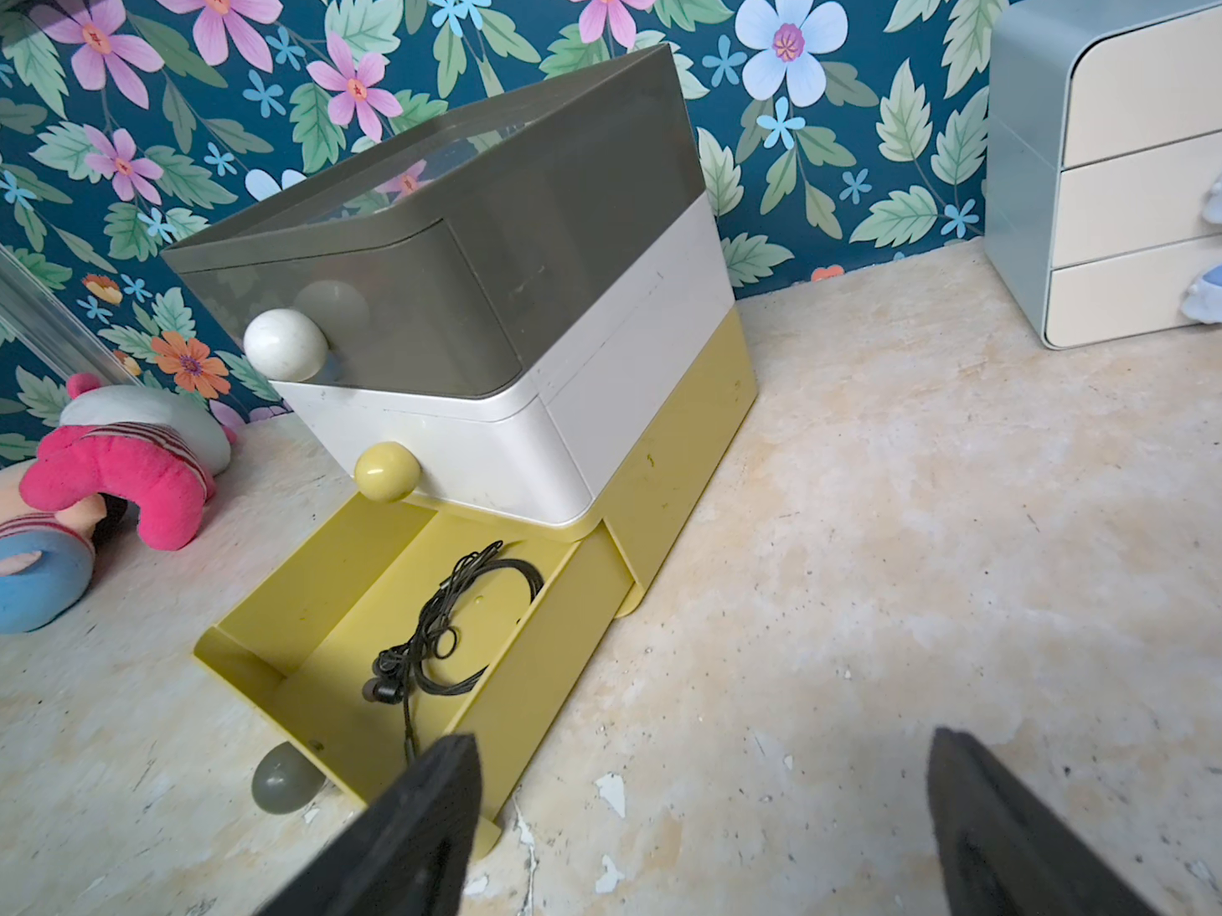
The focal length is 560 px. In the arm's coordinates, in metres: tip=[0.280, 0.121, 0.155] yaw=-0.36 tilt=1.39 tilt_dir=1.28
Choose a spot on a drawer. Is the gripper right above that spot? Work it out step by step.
Drawer: at (1200, 56)
Going straight down, the gripper lands: below the image
Error right in the image ≈ 0.249 m
Error up in the image ≈ 0.275 m
Image right, in the arm's axes = (cos(yaw), sin(yaw)) = (cos(-0.36), sin(-0.36)) = (0.936, -0.352)
Image up, in the arm's axes = (-sin(yaw), cos(yaw)) = (0.352, 0.936)
Move = error right × image right + error up × image up = 0.249 × (0.936, -0.352) + 0.275 × (0.352, 0.936) = (0.330, 0.170) m
Target = tip + move = (0.280, 0.121) + (0.330, 0.170) = (0.610, 0.291) m
Length of the move = √(0.330² + 0.170²) = 0.371 m
Lined up (within 0.02 m)? 0.371 ≥ 0.02, so no
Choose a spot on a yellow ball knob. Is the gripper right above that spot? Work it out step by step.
Yellow ball knob: at (385, 468)
Going straight down, the gripper lands: below the image
Error right in the image ≈ -0.166 m
Error up in the image ≈ 0.163 m
Image right, in the arm's axes = (cos(yaw), sin(yaw)) = (cos(-0.36), sin(-0.36)) = (0.936, -0.352)
Image up, in the arm's axes = (-sin(yaw), cos(yaw)) = (0.352, 0.936)
Move = error right × image right + error up × image up = -0.166 × (0.936, -0.352) + 0.163 × (0.352, 0.936) = (-0.098, 0.211) m
Target = tip + move = (0.280, 0.121) + (-0.098, 0.211) = (0.182, 0.332) m
Length of the move = √((-0.098)² + 0.211²) = 0.233 m
Lined up (within 0.02 m)? 0.233 ≥ 0.02, so no
